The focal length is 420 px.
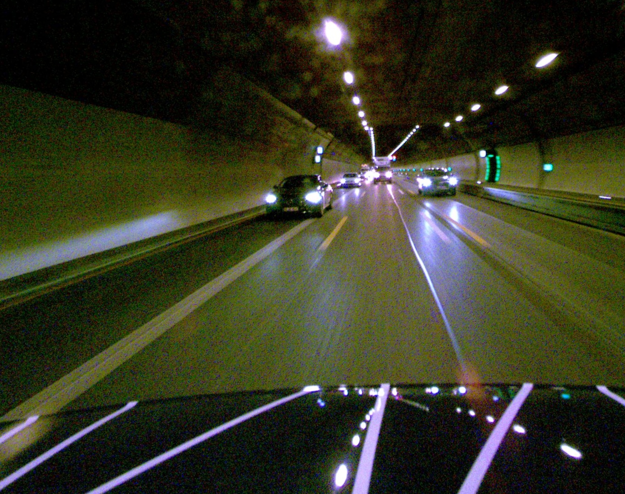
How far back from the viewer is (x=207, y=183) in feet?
48.9

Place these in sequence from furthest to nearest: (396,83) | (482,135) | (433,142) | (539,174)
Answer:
(433,142)
(482,135)
(539,174)
(396,83)

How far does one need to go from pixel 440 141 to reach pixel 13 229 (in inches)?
2198

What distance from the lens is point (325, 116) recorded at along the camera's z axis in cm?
2527

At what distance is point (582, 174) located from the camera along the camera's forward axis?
18421mm

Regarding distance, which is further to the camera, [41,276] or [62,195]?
[62,195]

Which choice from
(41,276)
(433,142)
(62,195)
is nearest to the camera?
(41,276)

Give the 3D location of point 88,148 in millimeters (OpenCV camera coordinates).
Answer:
(-4426, -2065, 9271)

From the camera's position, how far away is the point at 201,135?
13990 millimetres

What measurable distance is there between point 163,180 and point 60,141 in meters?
3.71

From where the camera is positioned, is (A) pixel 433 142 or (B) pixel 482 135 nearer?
(B) pixel 482 135

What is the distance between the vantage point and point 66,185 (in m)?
8.82

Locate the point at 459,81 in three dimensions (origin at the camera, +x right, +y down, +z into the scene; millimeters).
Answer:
(5955, -6598, 15500)

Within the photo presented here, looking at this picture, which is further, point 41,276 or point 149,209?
point 149,209

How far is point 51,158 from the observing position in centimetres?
836

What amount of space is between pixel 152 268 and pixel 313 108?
15.8 meters

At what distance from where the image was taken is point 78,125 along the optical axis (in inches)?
345

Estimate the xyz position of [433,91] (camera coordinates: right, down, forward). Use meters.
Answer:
(5.53, -7.01, 17.73)

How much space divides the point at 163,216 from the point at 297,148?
17673mm

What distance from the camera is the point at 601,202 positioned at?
600 inches

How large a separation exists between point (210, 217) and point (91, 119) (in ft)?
19.3

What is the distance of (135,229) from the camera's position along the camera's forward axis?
1069 cm

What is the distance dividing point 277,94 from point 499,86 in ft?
30.7
